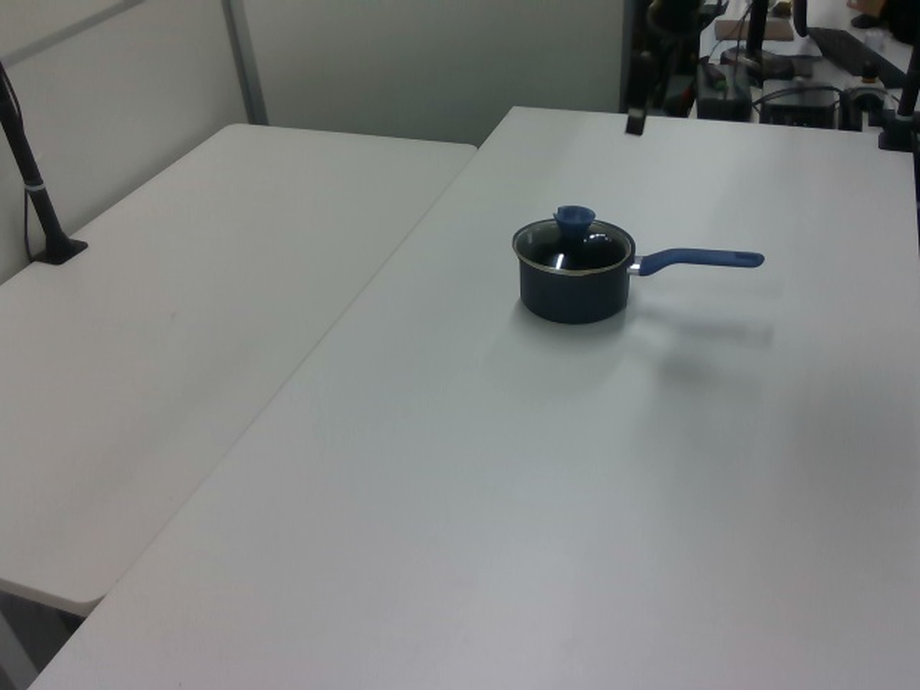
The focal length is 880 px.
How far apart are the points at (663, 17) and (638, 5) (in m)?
0.03
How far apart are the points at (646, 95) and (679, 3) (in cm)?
10.3
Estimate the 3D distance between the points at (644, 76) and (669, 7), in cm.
7.7
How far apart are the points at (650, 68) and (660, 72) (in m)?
0.04
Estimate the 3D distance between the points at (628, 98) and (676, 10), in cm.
10.6
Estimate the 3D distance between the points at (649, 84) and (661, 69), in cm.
4.2
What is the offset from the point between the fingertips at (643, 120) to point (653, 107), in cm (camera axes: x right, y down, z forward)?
1.9, -2.5, 3.1
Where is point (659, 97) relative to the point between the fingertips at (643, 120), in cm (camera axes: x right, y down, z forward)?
2.4, -3.5, 2.0
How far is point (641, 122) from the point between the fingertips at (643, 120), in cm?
5.3
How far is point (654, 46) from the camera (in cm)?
101.1
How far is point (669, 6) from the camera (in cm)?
98.1
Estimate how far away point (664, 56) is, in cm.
103.2
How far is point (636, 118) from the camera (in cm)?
104.9
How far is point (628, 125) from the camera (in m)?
1.06
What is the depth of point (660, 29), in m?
1.00
